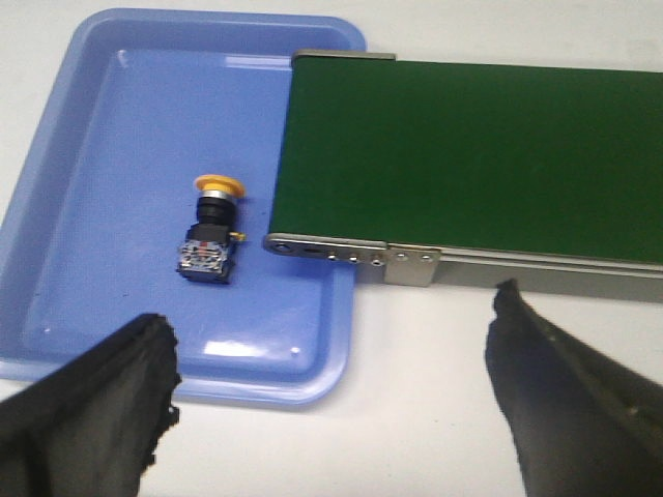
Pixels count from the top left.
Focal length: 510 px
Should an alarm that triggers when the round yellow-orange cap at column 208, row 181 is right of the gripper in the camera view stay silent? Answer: Yes.
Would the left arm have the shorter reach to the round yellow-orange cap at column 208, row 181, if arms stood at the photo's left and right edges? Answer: Yes.
